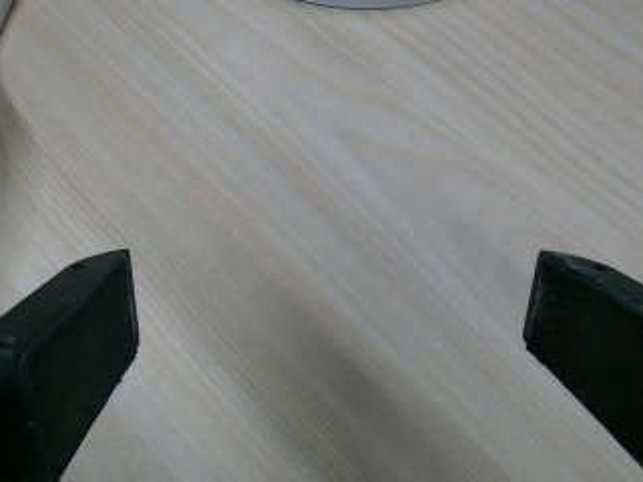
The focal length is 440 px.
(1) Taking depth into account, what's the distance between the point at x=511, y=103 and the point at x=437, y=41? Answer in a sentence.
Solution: Measured point to point, the point at x=511, y=103 and the point at x=437, y=41 are 42 mm apart.
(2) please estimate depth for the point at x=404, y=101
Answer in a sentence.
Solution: From the lens, the point at x=404, y=101 is about 186 mm away.
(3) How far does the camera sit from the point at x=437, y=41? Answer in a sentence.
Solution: Relative to the camera, the point at x=437, y=41 sits at a depth of 195 mm.
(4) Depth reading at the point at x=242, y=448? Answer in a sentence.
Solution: The z-distance from the camera to the point at x=242, y=448 is 147 mm.
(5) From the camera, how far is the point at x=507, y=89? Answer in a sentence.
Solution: The distance between the camera and the point at x=507, y=89 comes out to 191 mm.
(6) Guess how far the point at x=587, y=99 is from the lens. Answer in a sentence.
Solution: The estimated depth of the point at x=587, y=99 from the camera is 193 mm.
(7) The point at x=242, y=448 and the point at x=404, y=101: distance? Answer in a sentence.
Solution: Taking depth into account, the point at x=242, y=448 and the point at x=404, y=101 are 149 mm apart.
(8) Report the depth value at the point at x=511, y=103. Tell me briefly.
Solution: The point at x=511, y=103 sits 189 mm from the camera.
